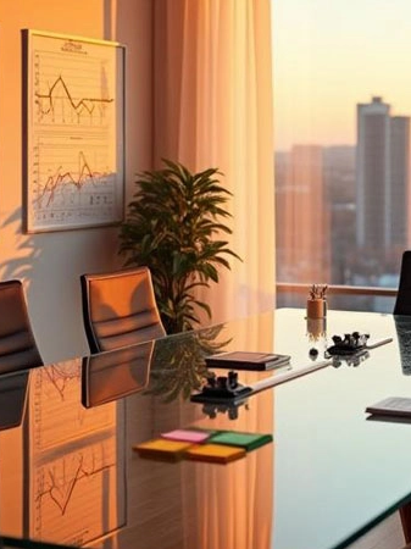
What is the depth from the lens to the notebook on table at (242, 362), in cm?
429.3
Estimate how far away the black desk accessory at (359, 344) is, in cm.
459.4
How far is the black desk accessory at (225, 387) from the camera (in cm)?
367.8
